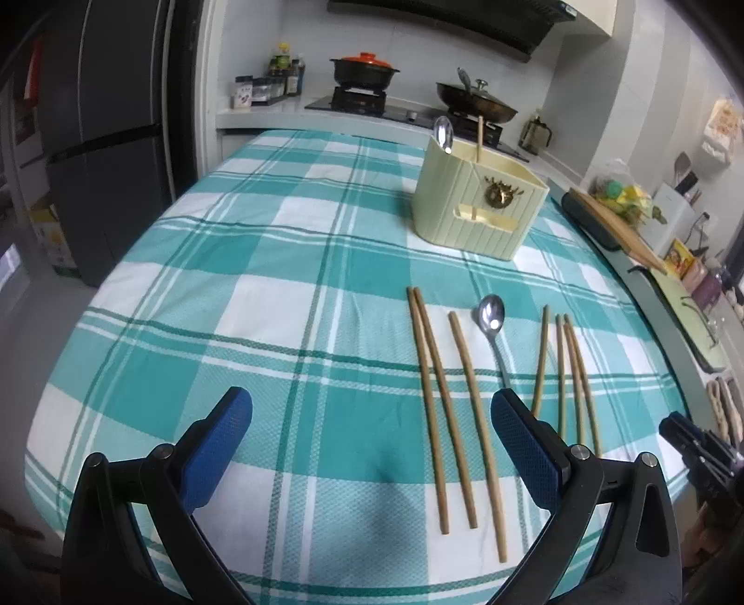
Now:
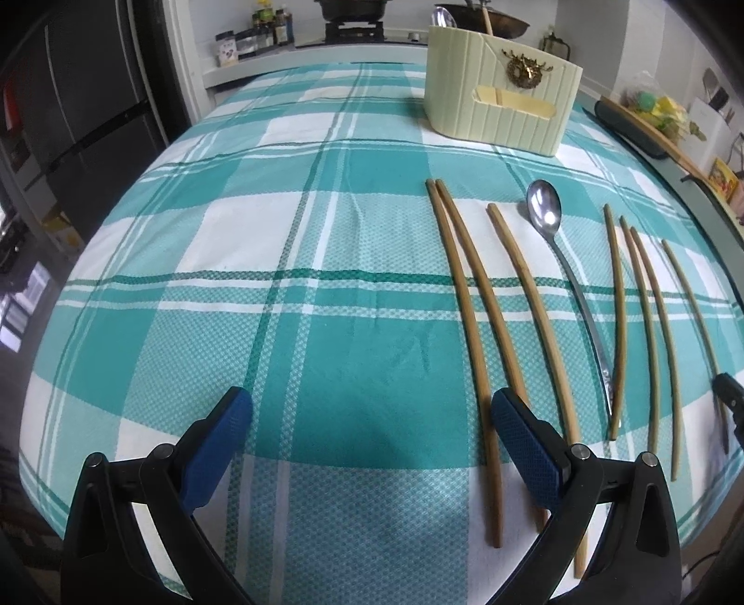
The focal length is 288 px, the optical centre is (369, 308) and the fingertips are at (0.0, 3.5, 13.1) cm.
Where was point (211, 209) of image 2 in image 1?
[240, 283]
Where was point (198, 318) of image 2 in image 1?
[241, 375]
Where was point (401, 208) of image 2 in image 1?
[388, 310]
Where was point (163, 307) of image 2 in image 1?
[207, 362]
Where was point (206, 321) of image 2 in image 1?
[248, 380]
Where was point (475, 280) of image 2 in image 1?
[434, 369]
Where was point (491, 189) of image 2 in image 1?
[455, 296]
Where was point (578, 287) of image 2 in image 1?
[506, 375]
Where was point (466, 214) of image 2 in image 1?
[433, 318]
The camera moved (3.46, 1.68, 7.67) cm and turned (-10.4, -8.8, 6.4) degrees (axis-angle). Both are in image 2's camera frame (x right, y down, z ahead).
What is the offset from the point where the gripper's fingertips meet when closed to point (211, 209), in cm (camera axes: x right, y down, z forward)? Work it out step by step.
In image 1: (240, 283)
Lens distortion: too large to triangulate
Depth by eye ≈ 19.4 cm
Right of the camera ≈ -12.6 cm
Down from the camera ≈ -7.8 cm
From the fingertips = (right, down, depth) − fingertips = (-12.6, -7.8, 19.4) − (0.0, 3.5, 13.1) = (-12.6, -11.3, 6.3) cm
Between the fingers? no
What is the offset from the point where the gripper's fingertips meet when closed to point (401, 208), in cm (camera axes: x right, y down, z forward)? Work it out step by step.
In image 1: (388, 310)
Lens distortion: too large to triangulate
Depth by eye ≈ 18.6 cm
Right of the camera ≈ 2.2 cm
Down from the camera ≈ -6.7 cm
From the fingertips = (right, down, depth) − fingertips = (2.2, -6.7, 18.6) − (0.0, 3.5, 13.1) = (2.2, -10.2, 5.5) cm
Between the fingers? no
